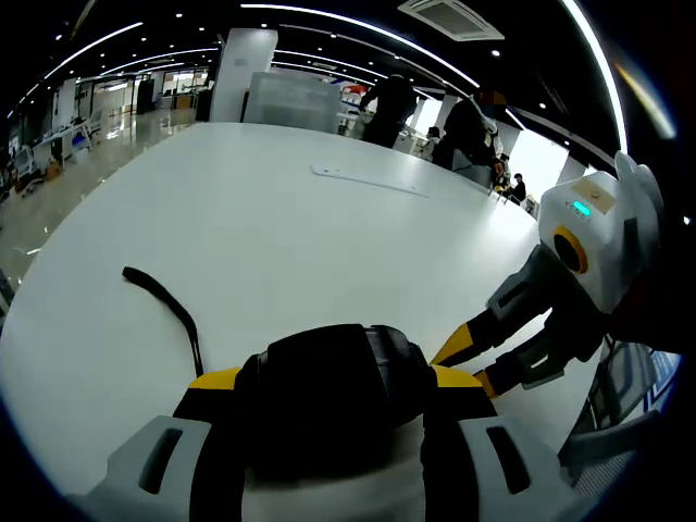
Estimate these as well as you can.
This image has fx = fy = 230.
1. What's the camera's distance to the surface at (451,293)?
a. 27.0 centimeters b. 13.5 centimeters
a.
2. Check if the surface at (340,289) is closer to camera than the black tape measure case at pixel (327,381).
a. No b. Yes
a.
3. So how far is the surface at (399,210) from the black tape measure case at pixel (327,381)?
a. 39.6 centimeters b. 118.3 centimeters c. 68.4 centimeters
a.
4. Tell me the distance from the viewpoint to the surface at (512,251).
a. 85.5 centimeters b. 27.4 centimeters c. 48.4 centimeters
c.
